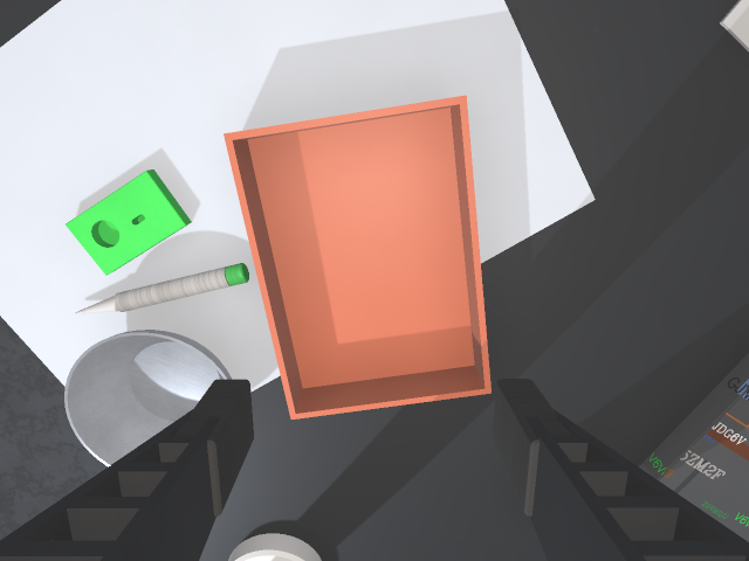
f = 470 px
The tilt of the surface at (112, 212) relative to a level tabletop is 0 degrees.
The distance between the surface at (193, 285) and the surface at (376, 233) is 0.14 meters.
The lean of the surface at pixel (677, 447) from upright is 0 degrees.
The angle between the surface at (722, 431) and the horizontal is 0 degrees.
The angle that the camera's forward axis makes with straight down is 17 degrees.
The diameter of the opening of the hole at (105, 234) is 0.02 meters.
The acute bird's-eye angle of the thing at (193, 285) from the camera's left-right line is 14 degrees.
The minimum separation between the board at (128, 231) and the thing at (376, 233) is 0.05 meters.
